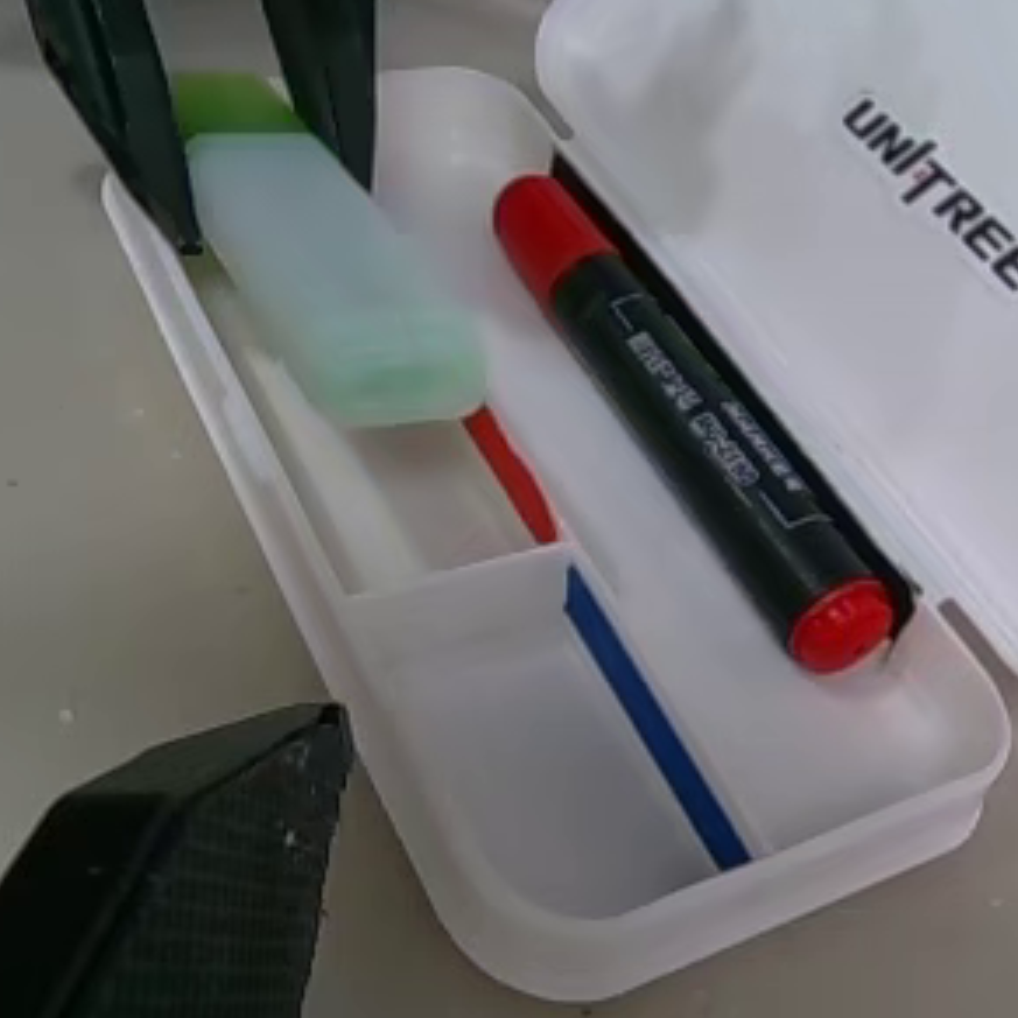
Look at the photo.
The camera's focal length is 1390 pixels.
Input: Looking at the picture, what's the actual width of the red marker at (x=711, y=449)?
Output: 1.8 centimetres
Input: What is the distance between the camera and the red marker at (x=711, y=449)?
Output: 23.8 centimetres
